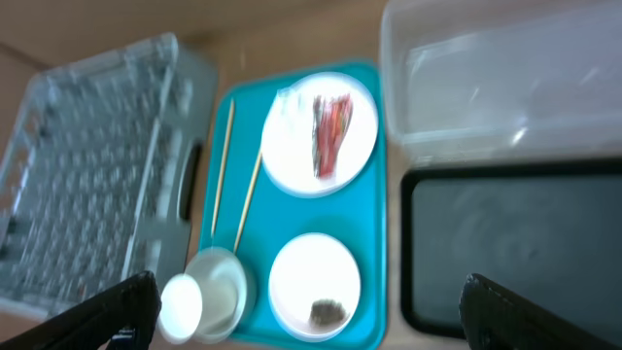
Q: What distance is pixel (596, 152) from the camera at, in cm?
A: 31.8 cm
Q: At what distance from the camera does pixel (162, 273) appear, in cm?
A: 48.2 cm
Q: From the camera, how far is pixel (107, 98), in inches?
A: 28.0 in
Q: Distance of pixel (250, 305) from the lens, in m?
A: 0.448 m
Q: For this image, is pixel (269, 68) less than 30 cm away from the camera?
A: nope
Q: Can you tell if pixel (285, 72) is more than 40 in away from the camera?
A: nope
